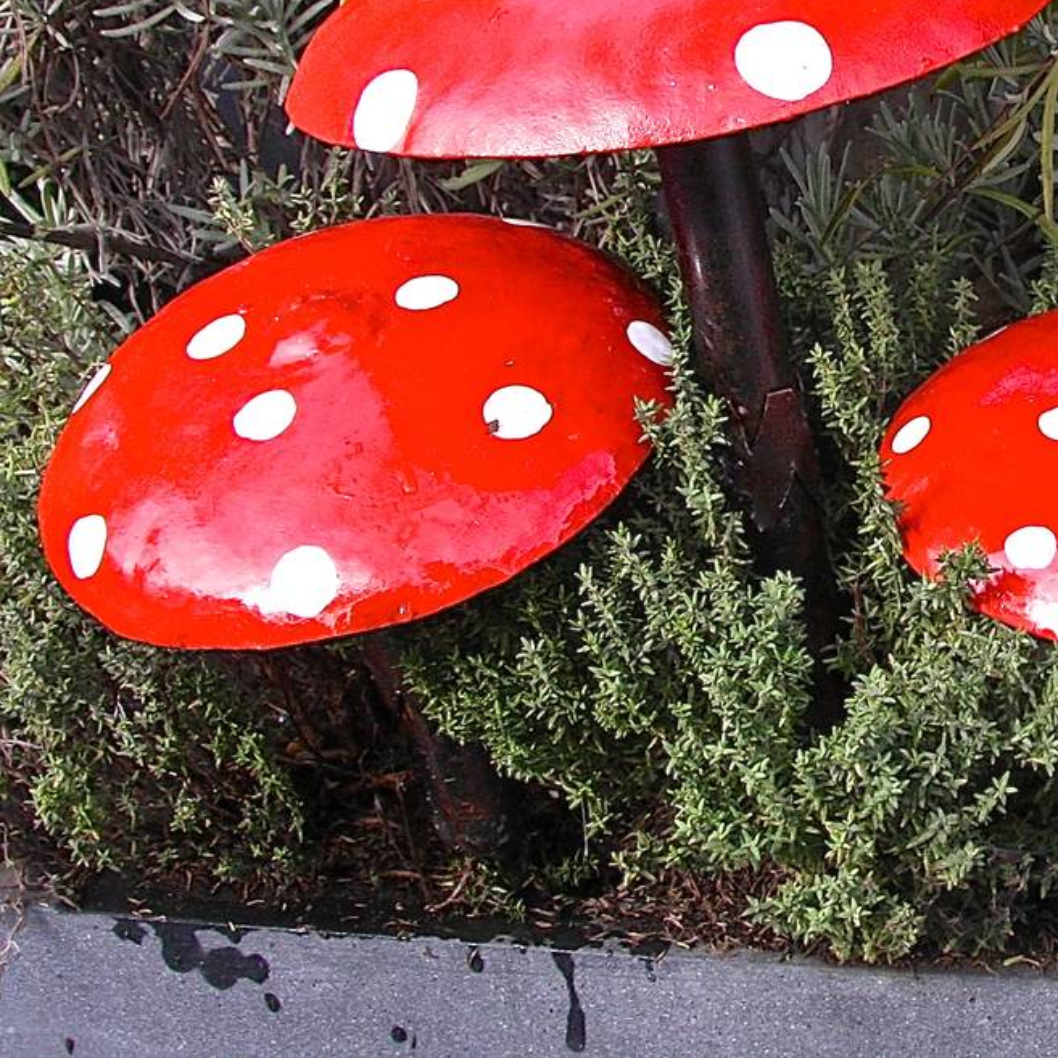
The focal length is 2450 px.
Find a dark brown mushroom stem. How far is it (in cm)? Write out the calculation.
Position in the image: (752, 371)
Edges: (694, 144), (834, 704)
Size in pixels = sqrt((834 - 694)^2 + (704 - 144)^2) = 577 px
Actual size: about 24.9 cm
Depth = focal length * actual size / size in pixels = 2450 * 24.9 / 577 = 105.7 cm
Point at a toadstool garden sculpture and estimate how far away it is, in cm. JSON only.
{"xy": [693, 60], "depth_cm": 87.9}
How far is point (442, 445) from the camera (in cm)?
98.9
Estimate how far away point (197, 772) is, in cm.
116.5
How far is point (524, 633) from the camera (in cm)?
109.3
